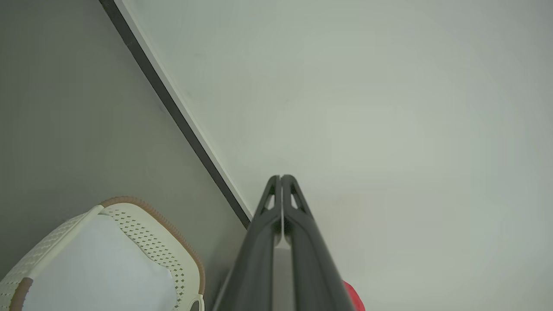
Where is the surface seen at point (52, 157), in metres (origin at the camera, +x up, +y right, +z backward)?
(0.015, -0.429, -0.382)

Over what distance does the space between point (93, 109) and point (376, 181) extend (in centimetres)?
84.7

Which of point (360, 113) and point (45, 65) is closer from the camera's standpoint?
point (45, 65)

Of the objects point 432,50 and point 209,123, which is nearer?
point 432,50

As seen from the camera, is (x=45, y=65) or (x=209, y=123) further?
(x=209, y=123)

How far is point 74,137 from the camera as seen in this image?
1.400ft

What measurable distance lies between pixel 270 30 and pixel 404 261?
3.586ft

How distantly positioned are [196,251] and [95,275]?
33.8 centimetres

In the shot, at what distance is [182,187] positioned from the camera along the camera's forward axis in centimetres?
68.4

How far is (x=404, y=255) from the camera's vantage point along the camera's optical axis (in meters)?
0.941

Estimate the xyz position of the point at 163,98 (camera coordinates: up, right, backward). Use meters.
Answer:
(0.214, -0.364, -0.669)

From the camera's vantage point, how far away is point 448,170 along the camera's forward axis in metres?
0.676

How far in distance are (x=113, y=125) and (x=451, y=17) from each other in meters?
0.846

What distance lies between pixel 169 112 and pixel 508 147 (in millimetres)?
1067

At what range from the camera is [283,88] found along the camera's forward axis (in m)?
0.610

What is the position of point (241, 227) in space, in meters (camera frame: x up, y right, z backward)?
(-0.283, -0.160, -0.949)

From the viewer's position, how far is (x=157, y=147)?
2.048 feet

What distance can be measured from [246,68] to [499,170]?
85.4cm

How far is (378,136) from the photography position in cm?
65.1

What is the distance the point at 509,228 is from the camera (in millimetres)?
762

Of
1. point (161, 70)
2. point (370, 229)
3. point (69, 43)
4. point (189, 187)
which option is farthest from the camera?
point (370, 229)

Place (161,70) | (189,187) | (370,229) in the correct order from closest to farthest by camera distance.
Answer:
1. (161,70)
2. (189,187)
3. (370,229)

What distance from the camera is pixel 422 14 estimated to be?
46.7 centimetres
